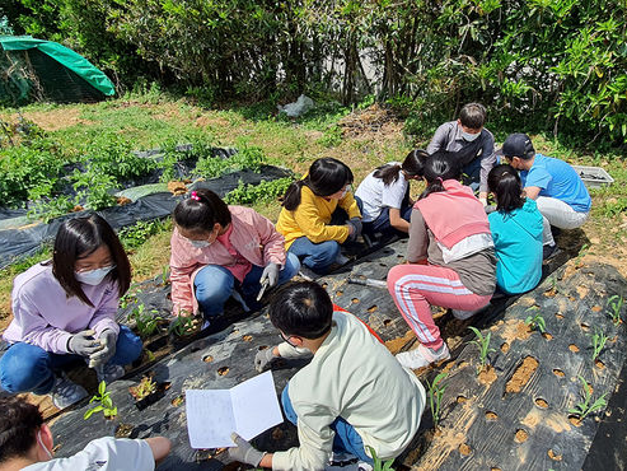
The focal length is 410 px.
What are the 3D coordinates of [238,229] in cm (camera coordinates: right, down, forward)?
(-51, -4, 299)

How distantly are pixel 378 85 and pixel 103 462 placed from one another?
25.5 ft

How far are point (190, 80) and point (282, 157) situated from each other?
5.93 metres

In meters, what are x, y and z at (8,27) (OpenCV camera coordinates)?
(-9.89, -6.86, 15.02)

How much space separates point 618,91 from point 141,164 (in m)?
6.21

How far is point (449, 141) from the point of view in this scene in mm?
4477

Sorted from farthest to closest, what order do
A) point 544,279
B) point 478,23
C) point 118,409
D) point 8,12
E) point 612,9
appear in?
point 8,12 → point 478,23 → point 612,9 → point 544,279 → point 118,409

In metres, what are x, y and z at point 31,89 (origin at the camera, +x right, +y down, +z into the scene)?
(-7.42, -3.90, 12.11)

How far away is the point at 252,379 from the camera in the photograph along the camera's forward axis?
85.1 inches

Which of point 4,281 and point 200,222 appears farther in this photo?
point 4,281

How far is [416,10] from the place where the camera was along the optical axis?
19.6 ft

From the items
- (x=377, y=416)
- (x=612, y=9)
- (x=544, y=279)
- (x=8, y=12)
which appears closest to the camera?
(x=377, y=416)

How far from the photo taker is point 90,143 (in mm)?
7306

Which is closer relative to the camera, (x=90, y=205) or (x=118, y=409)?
(x=118, y=409)

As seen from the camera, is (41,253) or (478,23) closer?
(41,253)

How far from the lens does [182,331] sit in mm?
2860

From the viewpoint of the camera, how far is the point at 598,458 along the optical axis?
1.58 meters

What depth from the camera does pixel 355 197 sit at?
4.05 meters

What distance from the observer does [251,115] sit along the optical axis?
9452 mm

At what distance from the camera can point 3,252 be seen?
4.59 metres

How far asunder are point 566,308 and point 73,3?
44.8ft

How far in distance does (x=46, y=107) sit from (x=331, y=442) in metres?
12.6

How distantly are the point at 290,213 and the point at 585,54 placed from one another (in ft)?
13.7
